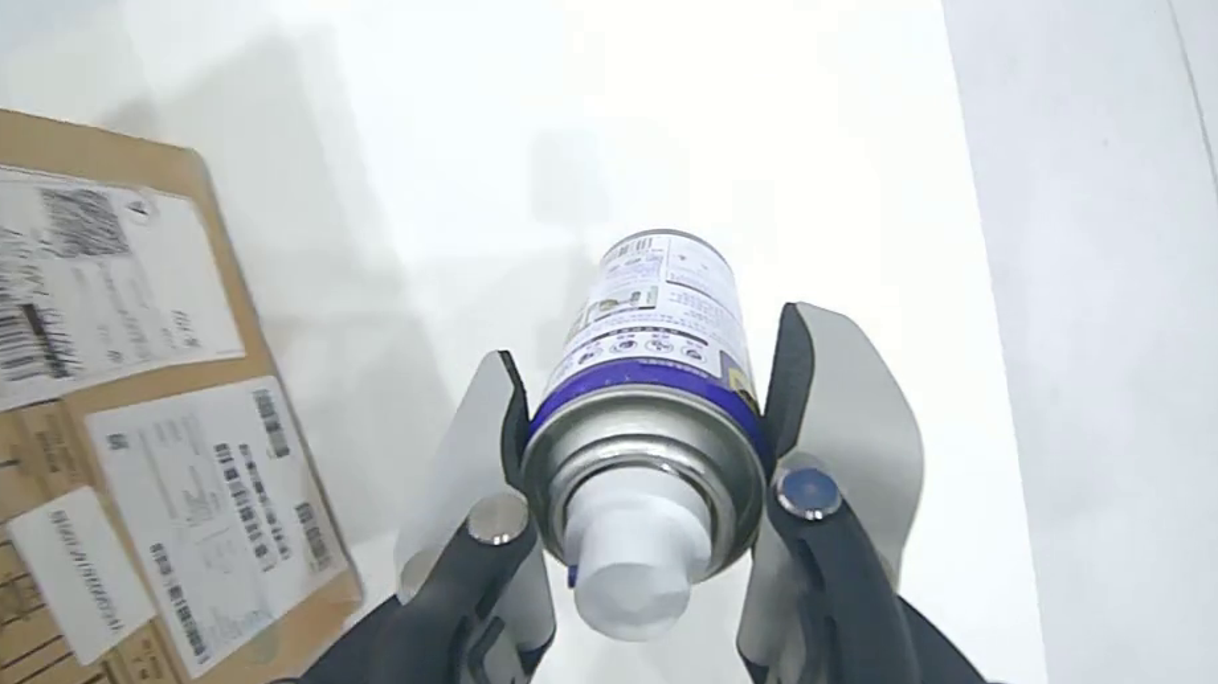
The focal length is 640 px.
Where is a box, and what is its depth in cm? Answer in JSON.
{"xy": [92, 539], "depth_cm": 19.6}
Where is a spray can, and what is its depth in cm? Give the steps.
Pixel: (645, 451)
Edge pixels: (525, 458), (759, 413)
Size in pixels = sqrt((759 - 525)^2 + (458 - 413)^2) = 238 px
Real size ≈ 3.9 cm
Distance = focal length * real size / size in pixels = 640 * 3.9 / 238 = 10.5 cm
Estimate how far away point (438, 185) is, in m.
0.28
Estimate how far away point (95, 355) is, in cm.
21.6
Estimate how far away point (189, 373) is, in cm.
25.3
